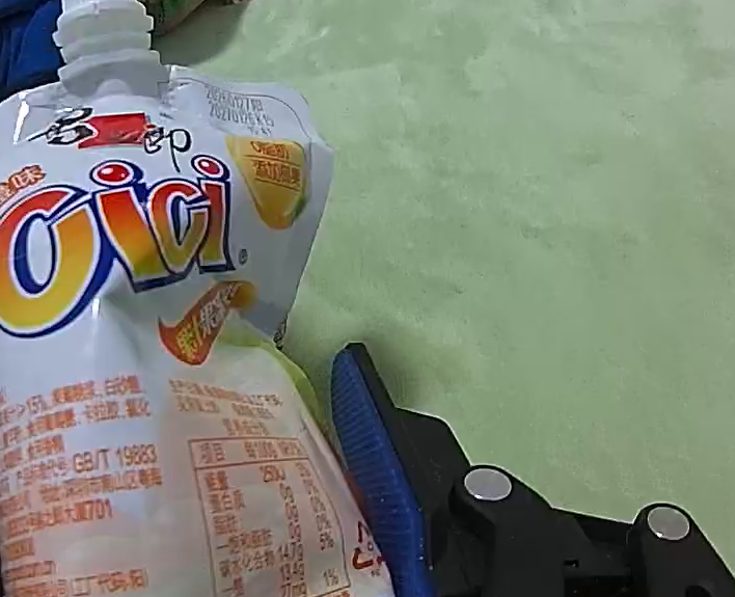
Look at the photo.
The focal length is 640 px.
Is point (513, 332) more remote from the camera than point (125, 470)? Yes
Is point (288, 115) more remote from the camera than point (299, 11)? No
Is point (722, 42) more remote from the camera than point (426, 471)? Yes
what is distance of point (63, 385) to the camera 7.2 cm
